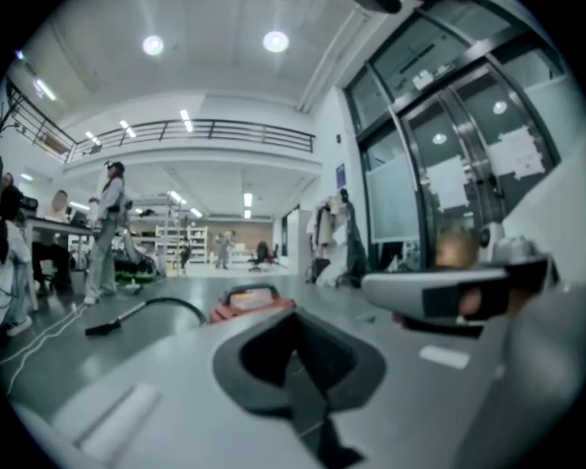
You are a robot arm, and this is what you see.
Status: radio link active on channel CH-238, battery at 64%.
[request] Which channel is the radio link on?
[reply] The radio link is on channel CH-238.
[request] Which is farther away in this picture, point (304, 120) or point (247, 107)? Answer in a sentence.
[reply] In terms of distance to the camera, between point (304, 120) and point (247, 107) the larger belongs to point (304, 120).
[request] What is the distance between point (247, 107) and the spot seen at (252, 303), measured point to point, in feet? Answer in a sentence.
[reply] The vector from point (247, 107) to the spot seen at (252, 303) has a length of 14.2ft.
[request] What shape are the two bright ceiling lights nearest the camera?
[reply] They look round.
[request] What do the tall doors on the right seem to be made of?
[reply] They seem to be made of glass with dark metal frames.
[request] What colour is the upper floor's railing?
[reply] Black or dark grey.
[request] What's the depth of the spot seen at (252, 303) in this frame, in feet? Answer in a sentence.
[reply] The camera is separated from the spot seen at (252, 303) by 1.0ft.
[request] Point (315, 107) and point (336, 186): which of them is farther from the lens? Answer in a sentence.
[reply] Ranking point (315, 107) and point (336, 186) by depth, the farther comes out as point (315, 107).
